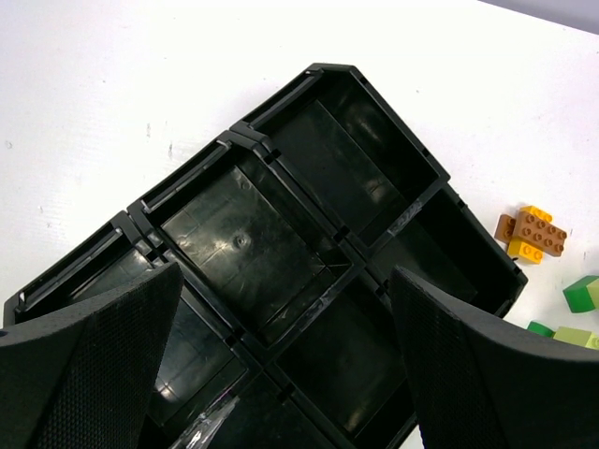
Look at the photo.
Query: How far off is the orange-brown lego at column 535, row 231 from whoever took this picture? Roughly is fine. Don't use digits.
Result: seventeen inches
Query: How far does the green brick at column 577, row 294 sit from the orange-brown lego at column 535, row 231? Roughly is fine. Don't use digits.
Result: five inches
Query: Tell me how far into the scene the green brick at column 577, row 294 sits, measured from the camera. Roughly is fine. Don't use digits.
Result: eighteen inches
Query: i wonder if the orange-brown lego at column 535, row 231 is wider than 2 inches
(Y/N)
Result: N
